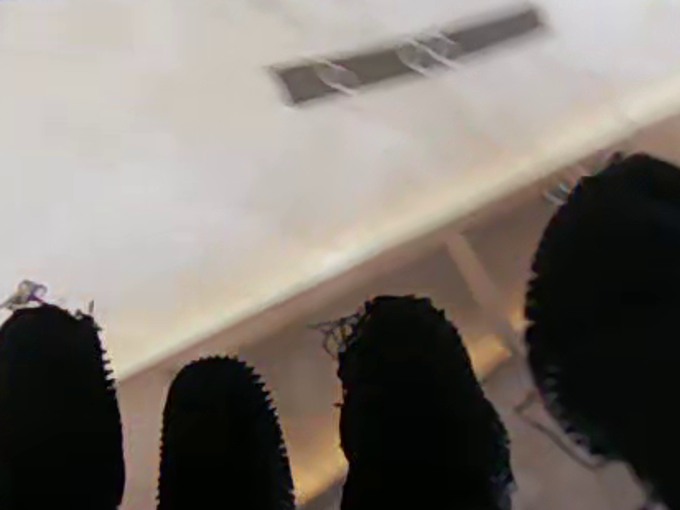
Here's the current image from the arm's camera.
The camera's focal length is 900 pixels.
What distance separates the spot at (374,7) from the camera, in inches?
31.8 inches from the camera.
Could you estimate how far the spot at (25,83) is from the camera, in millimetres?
The camera is 568 millimetres from the spot at (25,83).
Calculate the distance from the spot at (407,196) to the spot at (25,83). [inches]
The distance is about 12.4 inches.
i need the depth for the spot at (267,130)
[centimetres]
Looks like 67.8 centimetres.
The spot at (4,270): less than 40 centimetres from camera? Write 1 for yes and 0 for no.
0
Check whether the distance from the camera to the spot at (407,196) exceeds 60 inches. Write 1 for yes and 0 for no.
0
